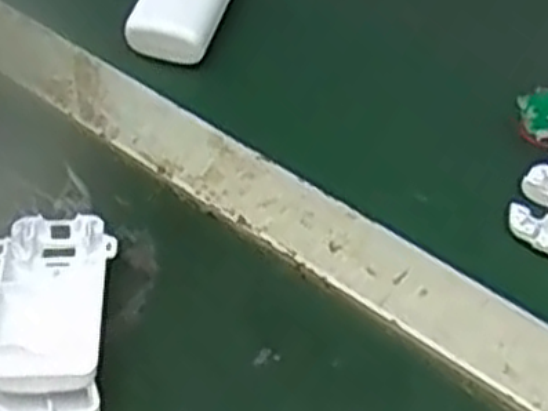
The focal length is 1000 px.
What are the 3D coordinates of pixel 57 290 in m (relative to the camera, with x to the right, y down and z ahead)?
(-0.094, 0.037, 0.428)

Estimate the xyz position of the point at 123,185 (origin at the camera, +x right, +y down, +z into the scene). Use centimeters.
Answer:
(-7.2, -0.9, 47.3)

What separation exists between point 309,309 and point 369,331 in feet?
0.087

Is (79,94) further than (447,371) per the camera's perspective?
Yes

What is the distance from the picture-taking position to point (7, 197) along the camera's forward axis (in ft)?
1.457

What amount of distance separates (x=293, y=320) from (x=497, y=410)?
3.49 inches

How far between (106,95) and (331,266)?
0.489ft

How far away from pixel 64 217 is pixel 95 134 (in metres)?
0.053

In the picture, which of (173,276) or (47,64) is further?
(47,64)

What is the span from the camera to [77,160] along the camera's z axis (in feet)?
1.559

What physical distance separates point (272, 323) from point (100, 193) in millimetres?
104

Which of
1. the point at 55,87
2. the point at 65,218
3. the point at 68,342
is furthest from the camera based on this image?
the point at 55,87

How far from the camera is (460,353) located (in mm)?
426

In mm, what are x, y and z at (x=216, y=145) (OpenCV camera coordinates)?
(-28, -29, 485)

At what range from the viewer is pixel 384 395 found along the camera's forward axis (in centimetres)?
41.3

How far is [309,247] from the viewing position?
45.2cm

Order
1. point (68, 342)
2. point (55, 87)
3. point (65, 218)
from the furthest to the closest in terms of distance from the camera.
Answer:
point (55, 87) > point (65, 218) > point (68, 342)

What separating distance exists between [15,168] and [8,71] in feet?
0.212

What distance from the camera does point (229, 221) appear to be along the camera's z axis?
46.3 cm

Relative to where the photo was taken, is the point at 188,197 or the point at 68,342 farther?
the point at 188,197

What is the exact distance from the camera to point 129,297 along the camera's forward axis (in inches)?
16.97

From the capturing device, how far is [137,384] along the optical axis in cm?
40.5

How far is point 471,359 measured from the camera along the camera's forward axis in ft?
1.390
